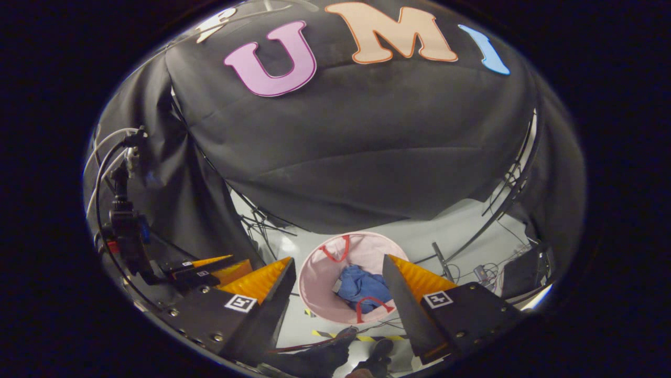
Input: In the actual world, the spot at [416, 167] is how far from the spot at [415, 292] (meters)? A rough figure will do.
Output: Somewhere around 0.60 m.
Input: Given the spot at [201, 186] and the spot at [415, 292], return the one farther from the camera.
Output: The spot at [201, 186], I'd say.
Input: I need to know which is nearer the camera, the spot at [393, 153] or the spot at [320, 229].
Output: It's the spot at [393, 153].
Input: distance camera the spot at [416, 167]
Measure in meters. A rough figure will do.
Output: Estimated at 0.59 m.
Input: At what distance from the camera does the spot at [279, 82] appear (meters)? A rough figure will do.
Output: Close to 0.38 m.
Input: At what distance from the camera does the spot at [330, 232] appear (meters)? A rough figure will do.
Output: About 1.12 m from the camera.
